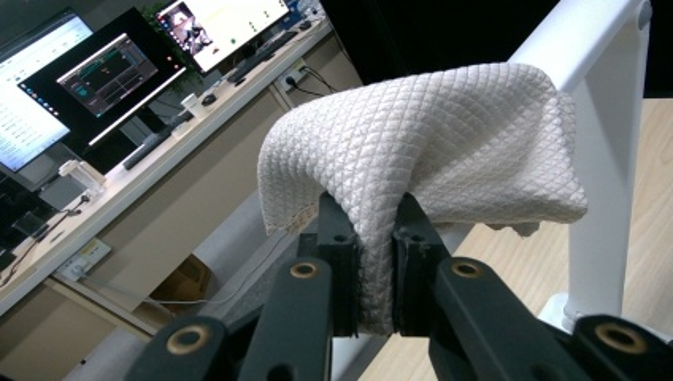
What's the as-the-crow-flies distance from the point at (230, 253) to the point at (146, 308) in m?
approximately 0.55 m

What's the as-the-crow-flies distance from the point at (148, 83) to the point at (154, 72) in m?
approximately 0.07 m

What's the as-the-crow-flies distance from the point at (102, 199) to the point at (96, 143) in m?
approximately 0.38 m

